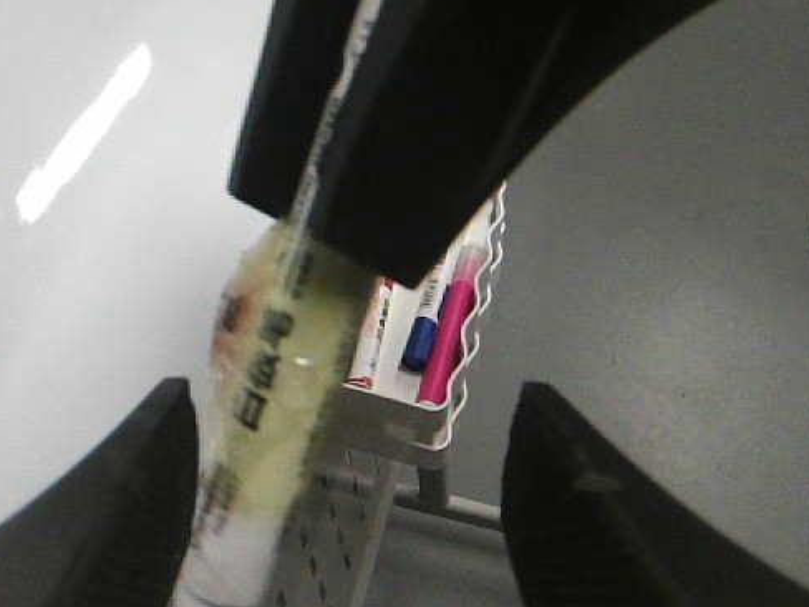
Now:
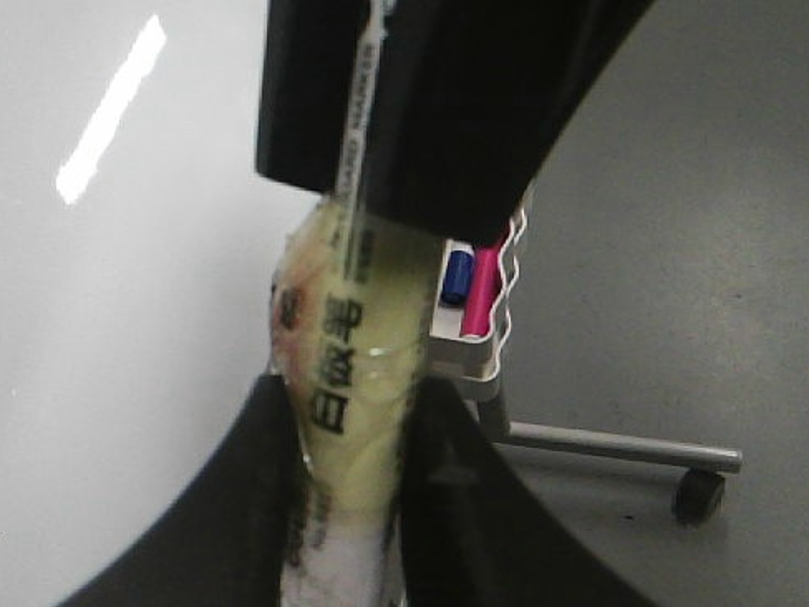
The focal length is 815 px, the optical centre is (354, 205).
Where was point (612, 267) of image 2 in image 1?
[565, 352]
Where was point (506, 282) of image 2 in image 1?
[466, 354]
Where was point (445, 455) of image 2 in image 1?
on the gripper
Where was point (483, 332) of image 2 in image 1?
[439, 401]
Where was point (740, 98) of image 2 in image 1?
[702, 203]
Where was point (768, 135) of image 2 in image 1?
[726, 241]
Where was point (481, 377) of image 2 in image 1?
[431, 445]
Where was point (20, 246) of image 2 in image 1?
[16, 264]
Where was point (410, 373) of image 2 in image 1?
moved
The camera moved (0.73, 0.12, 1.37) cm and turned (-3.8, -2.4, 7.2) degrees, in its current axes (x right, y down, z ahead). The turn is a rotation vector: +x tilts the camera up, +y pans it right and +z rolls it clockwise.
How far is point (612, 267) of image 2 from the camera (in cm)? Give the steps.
Same point in image 1: (565, 352)
Lens distortion: small
Without the rotation = (565, 352) rotated by (3.8, 2.4, -7.2) degrees = (613, 269)
Disparity in y = 269 - 267 = 2 px, too small to triangulate
Depth by eye ≈ 120.8 cm
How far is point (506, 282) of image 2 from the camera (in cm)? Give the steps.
Same point in image 1: (466, 354)
Lens distortion: small
Without the rotation = (466, 354) rotated by (3.8, 2.4, -7.2) degrees = (514, 282)
Disparity in x = 514 - 506 = 8 px, too small to triangulate
Depth by eye ≈ 48.7 cm
